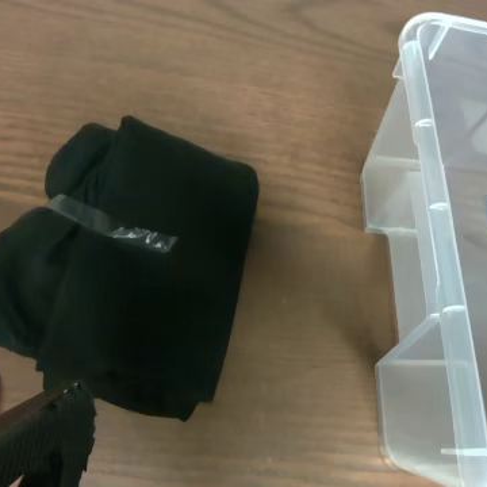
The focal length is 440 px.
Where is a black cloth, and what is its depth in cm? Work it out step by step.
Pixel: (111, 309)
Opposite edges: (4, 231), (236, 290)
Span in pixels = √((236 - 4)² + (290 - 231)²) = 239 px
Physical span ≈ 13.9 cm
Depth = focal length · physical span / span in pixels = 440 · 13.9 / 239 = 25.6 cm
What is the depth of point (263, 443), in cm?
27.6
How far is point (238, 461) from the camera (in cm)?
26.9
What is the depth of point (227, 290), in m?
0.273
